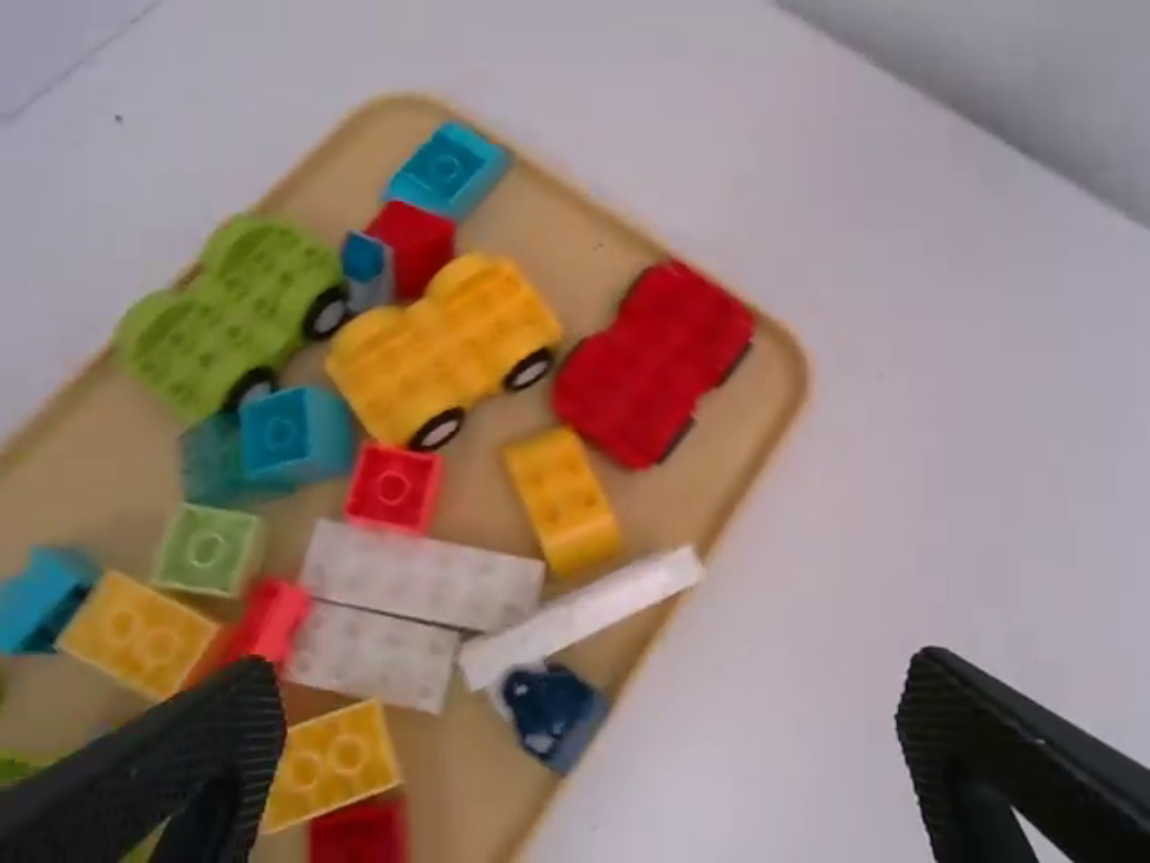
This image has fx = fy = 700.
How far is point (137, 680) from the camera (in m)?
0.25
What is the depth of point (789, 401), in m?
0.34
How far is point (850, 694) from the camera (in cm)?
30.4
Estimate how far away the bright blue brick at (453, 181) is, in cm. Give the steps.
Physical span ≈ 3.7 cm
Opposite edges: (417, 150), (477, 203)
Span in the image = √((477 − 417)² + (203 − 150)²) = 80 px
Depth = focal length × physical span / span in the image = 700 × 3.7 / 80 = 32.4 cm
